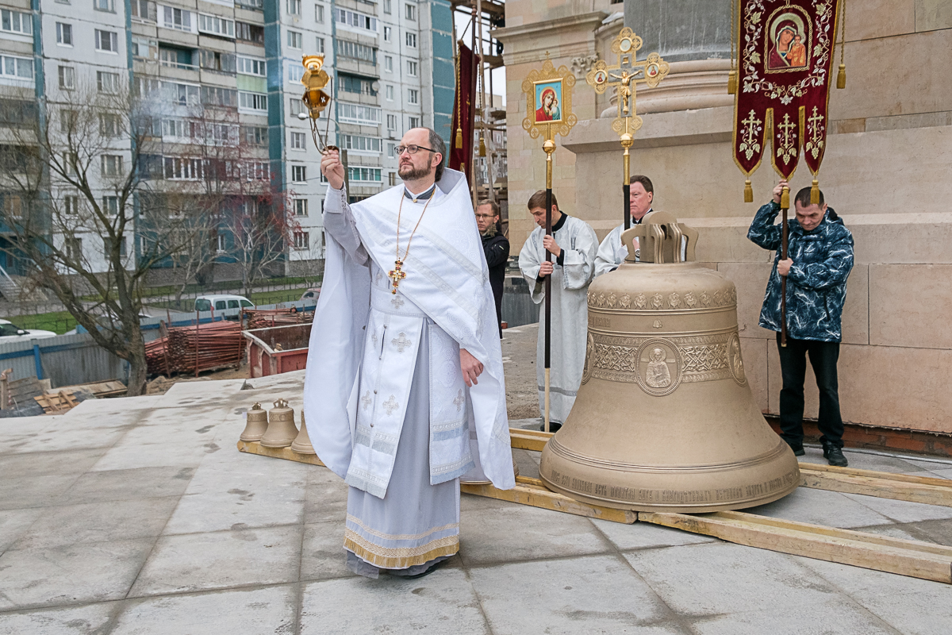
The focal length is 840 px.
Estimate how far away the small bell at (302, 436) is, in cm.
529.7
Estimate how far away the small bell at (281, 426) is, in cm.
553.1
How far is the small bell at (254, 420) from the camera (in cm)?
569.5
